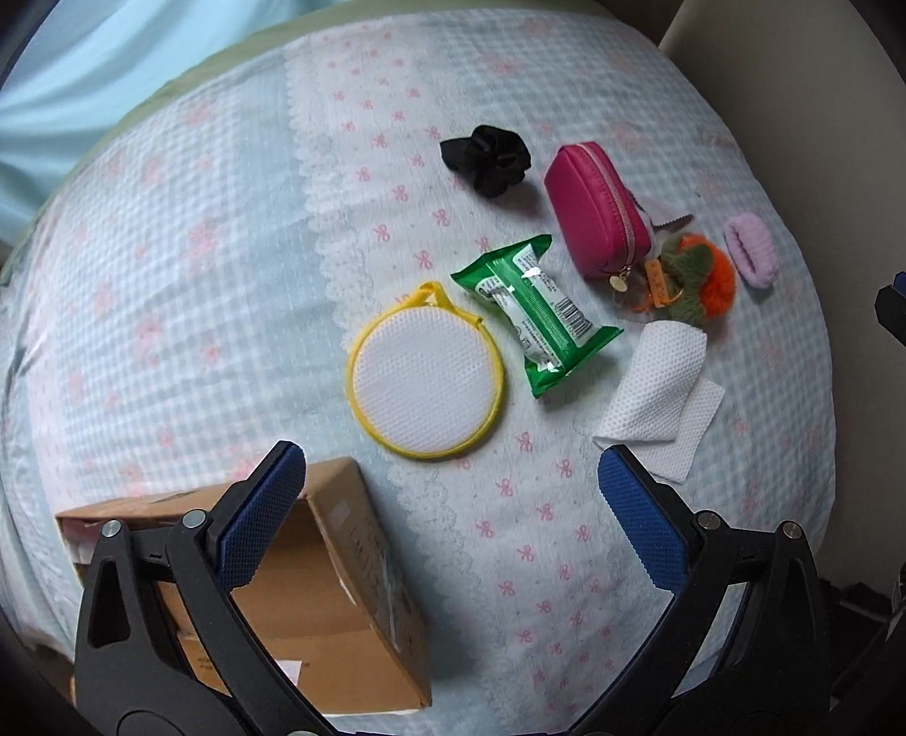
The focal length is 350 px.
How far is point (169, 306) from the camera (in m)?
0.25
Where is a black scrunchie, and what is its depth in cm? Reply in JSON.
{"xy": [486, 158], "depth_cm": 24.2}
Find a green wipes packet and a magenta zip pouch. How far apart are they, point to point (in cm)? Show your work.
Green wipes packet: pixel (535, 315), depth ≈ 22.2 cm
Magenta zip pouch: pixel (597, 209), depth ≈ 21.4 cm
Offset in the image plane ≈ 8.8 cm
Depth offset = 22.2 - 21.4 = 0.8 cm
Distance = √(offset in the image plane² + depth offset²) = √(8.8² + 0.8²) = 8.8 cm
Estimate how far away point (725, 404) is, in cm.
26.1
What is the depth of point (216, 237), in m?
0.26
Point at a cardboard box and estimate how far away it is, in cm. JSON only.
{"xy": [317, 589], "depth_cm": 22.0}
